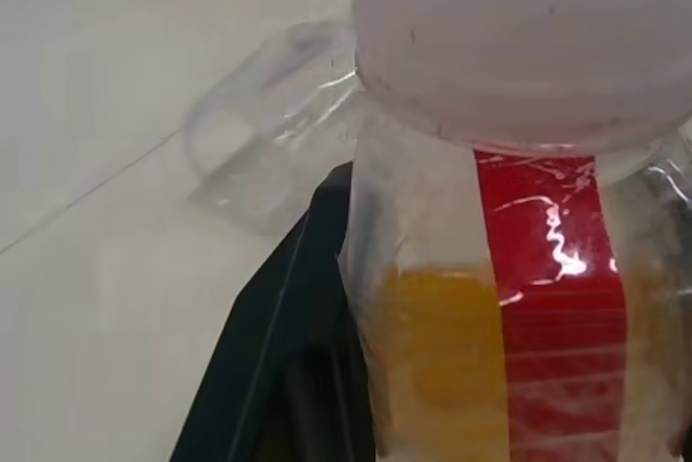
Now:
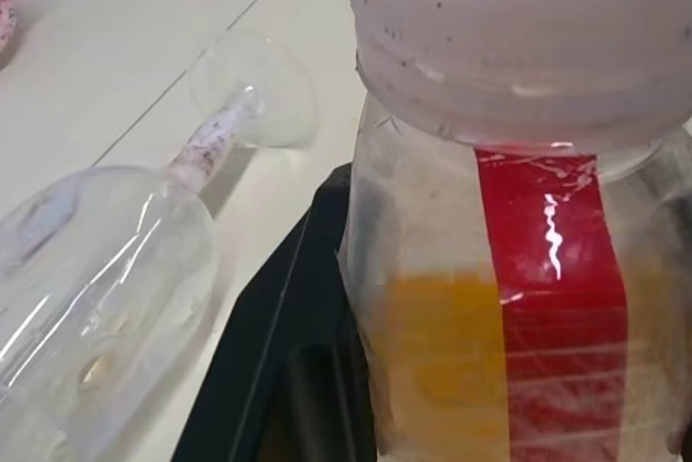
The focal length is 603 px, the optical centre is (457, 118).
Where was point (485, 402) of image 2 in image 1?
moved
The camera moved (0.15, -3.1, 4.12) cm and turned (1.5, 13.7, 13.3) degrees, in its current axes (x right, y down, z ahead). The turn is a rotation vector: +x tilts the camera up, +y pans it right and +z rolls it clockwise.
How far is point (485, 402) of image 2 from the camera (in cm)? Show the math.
Same point in image 1: it moved, so can't triangulate
Depth by eye: about 6.1 cm
